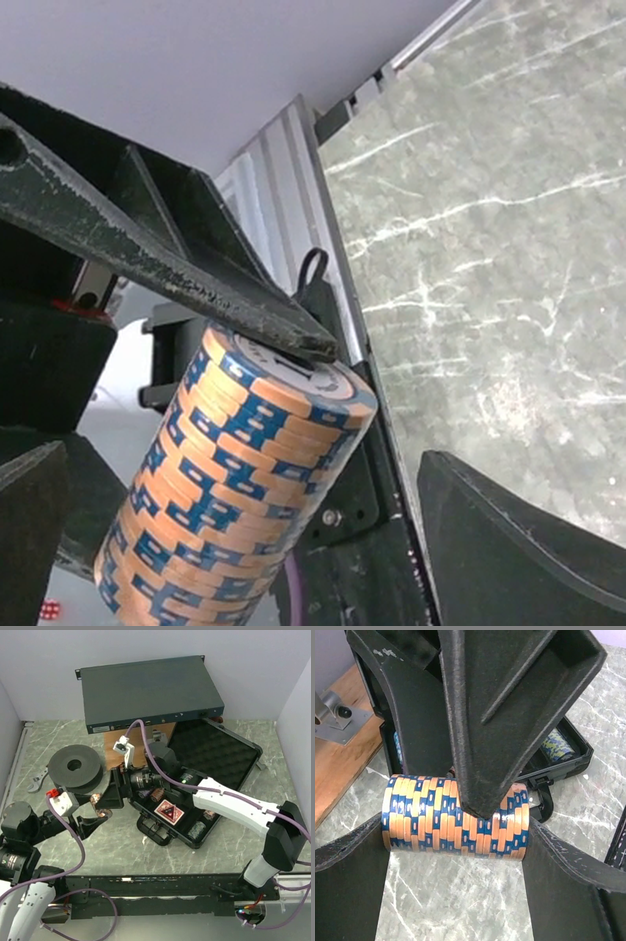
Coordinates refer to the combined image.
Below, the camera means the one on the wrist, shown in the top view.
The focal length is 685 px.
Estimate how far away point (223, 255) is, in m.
0.177
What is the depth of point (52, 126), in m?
0.166
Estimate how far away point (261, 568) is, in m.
0.147
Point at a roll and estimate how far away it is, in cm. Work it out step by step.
Location: (233, 503)
Endpoints: (148, 454), (304, 529)
Size in the image = √((304 - 148)² + (529 - 454)²) = 173 px
True size ≈ 3.7 cm
Depth = focal length × true size / size in the image = 685 × 3.7 / 173 = 14.7 cm
